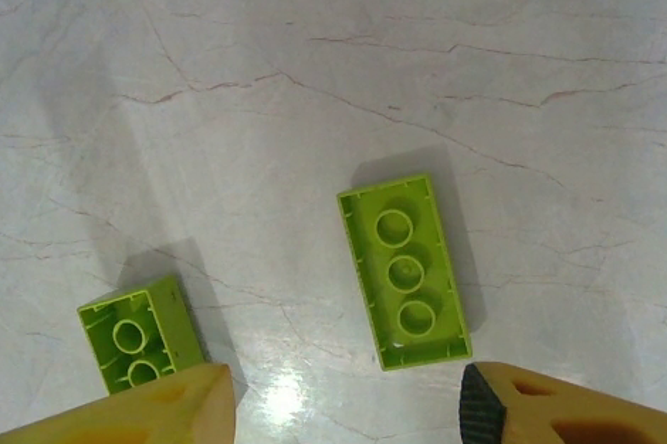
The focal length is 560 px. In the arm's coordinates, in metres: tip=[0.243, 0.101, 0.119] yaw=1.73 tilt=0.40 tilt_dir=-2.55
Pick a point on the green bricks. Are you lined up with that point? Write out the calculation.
Green bricks: pixel (403, 267)
Going straight down, the gripper lands at: (399, 259)
Offset right in the image ≈ 0.001 m
Offset up in the image ≈ -0.003 m
Image right, in the arm's axes = (cos(yaw), sin(yaw)) = (cos(1.73), sin(1.73)) = (-0.159, 0.987)
Image up, in the arm's axes = (-sin(yaw), cos(yaw)) = (-0.987, -0.159)
Move = offset right × image right + offset up × image up = 0.001 × (-0.159, 0.987) + (-0.003) × (-0.987, -0.159) = (0.003, 0.001) m
Target = tip + move = (0.243, 0.101) + (0.003, 0.001) = (0.246, 0.102) m
Length of the move = √(0.003² + 0.001²) = 0.003 m
Lined up (within 0.02 m)? 0.003 < 0.02, so yes
